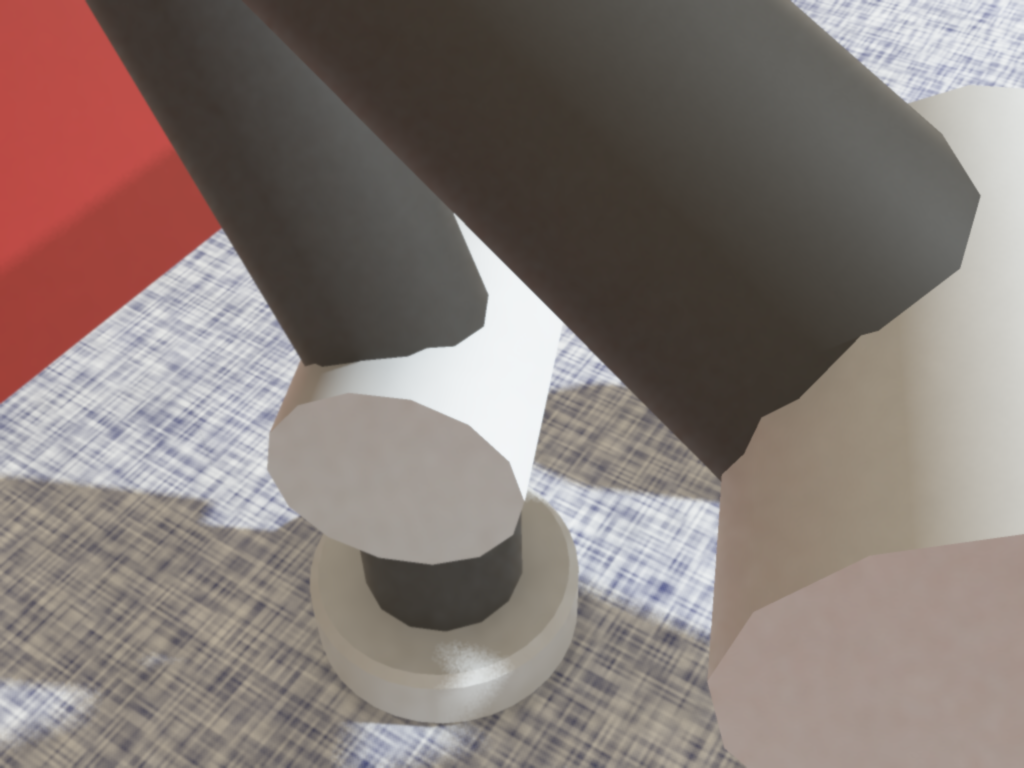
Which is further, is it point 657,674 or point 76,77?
point 76,77

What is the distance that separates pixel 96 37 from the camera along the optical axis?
80.76 inches

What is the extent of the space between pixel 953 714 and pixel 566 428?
1.420 ft

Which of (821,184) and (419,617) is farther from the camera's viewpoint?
(419,617)

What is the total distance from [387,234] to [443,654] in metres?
0.194

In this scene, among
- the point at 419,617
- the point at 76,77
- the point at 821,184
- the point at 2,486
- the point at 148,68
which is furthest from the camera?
the point at 76,77

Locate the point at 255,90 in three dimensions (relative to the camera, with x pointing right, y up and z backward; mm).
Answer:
(-66, 76, -305)

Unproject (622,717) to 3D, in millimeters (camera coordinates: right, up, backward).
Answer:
(45, -137, -485)

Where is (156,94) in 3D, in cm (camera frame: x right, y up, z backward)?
(-9.4, 7.6, -31.3)

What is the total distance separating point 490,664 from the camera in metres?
0.463

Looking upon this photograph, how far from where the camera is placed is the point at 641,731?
18.91 inches

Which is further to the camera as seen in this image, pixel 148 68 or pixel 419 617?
pixel 419 617

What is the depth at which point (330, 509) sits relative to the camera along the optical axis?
0.403 m

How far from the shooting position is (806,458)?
16.3cm

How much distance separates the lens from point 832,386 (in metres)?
0.168

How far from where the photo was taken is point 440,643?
470mm

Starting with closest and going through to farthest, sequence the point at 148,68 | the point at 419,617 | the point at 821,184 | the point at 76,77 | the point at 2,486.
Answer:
the point at 821,184
the point at 148,68
the point at 419,617
the point at 2,486
the point at 76,77

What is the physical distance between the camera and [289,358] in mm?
633

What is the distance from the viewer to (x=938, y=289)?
6.60 inches

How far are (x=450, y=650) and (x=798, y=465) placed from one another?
0.324 meters

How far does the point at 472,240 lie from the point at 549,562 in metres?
0.155

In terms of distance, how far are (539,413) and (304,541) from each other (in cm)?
19.2

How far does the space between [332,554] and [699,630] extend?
0.529 ft
